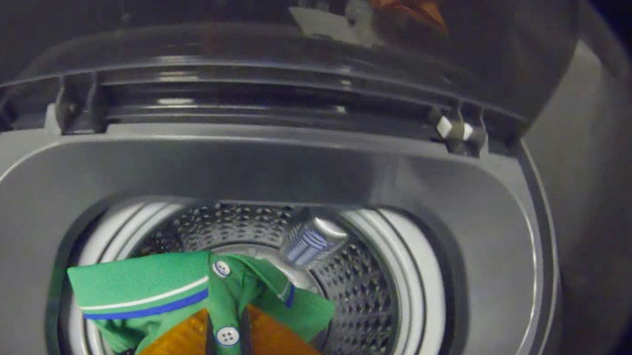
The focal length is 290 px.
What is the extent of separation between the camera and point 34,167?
0.101 m

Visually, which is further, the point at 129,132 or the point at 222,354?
the point at 129,132

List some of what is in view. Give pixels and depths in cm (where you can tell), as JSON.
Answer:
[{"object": "washer", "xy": [26, 247], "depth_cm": 10.3}, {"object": "green shirt", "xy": [189, 296], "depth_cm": 12.3}, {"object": "drum", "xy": [362, 302]}]

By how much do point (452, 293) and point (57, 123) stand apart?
0.285 meters

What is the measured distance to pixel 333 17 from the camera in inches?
4.85

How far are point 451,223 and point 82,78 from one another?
260 millimetres

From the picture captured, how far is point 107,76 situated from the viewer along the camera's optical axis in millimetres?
130

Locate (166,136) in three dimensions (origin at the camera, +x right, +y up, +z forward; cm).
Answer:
(-7.2, 2.5, 12.9)

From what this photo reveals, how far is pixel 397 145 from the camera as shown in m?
0.164

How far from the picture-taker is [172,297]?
0.120 meters

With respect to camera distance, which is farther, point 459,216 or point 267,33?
point 459,216

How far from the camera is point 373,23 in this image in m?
0.128

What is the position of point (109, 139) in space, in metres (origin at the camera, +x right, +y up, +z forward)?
(-0.101, 0.024, 0.119)

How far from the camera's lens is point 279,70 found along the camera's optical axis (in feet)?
0.515

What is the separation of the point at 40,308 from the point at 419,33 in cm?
29.2

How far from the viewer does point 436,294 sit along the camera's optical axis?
181 mm

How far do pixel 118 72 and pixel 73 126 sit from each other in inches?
1.78
